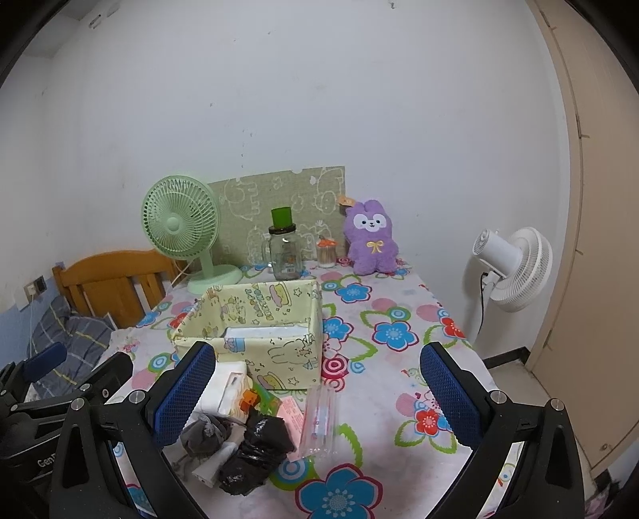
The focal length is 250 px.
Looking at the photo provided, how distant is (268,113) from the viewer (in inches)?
23.64

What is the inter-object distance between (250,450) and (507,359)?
1.47m

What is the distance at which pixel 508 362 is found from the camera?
1.05 metres

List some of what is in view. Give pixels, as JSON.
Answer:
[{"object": "clear plastic packet", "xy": [320, 419]}]

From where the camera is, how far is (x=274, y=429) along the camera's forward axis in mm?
212

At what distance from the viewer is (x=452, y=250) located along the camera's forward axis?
77.2 centimetres

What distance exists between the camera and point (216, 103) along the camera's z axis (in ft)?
1.88

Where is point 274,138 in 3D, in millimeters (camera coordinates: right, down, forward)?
(-126, -394, 633)

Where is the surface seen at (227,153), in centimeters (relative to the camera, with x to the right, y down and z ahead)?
(-27.3, -36.4, 64.4)

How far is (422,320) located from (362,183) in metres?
0.45

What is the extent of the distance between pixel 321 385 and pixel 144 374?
1.043 ft

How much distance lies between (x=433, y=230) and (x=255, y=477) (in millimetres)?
801

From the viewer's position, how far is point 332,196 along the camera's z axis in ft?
2.31

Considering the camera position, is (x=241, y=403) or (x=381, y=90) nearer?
(x=241, y=403)

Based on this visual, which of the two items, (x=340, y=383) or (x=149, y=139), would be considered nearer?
(x=340, y=383)

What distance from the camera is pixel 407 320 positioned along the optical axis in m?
0.43

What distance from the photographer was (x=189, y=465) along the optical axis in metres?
0.19

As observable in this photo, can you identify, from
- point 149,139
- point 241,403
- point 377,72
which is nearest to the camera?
point 241,403
